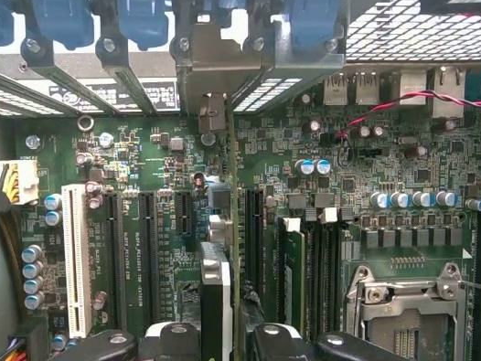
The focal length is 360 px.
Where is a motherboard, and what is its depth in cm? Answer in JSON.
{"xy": [354, 227], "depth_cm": 21.6}
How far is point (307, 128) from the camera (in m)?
0.208
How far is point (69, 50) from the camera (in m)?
0.094
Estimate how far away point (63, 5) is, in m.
0.083
